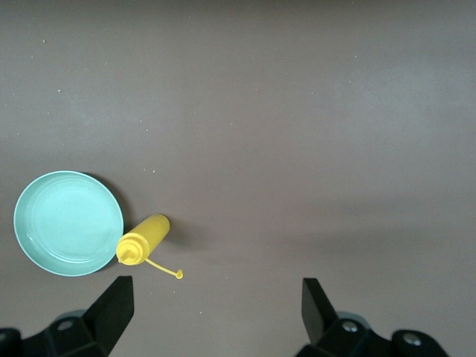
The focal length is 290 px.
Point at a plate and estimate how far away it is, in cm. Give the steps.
Position in the image: (68, 222)
Edges: (49, 270), (86, 175)
Apparent size = sqrt((86 - 49)**2 + (270 - 175)**2) = 102 px
Actual size ~ 19.6 cm
Distance = focal length * actual size / apparent size = 290 * 19.6 / 102 = 55.7 cm
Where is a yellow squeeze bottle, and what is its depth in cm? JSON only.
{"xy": [137, 243], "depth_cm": 40.2}
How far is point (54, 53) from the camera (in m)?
0.512
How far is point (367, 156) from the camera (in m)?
0.544
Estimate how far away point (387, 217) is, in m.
0.558
